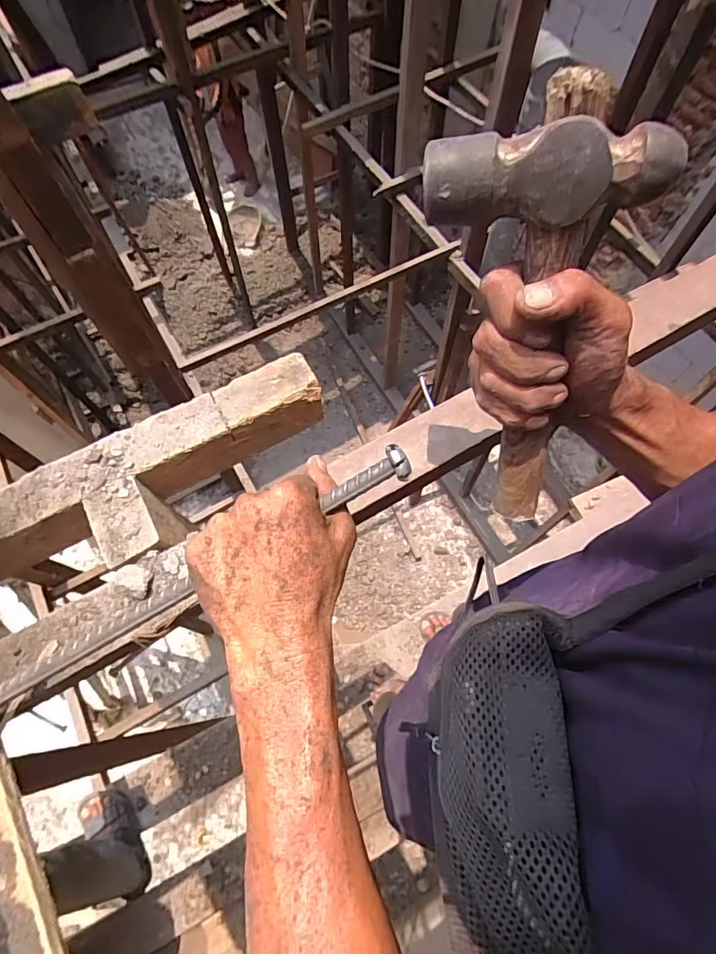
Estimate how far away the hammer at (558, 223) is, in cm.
27.7
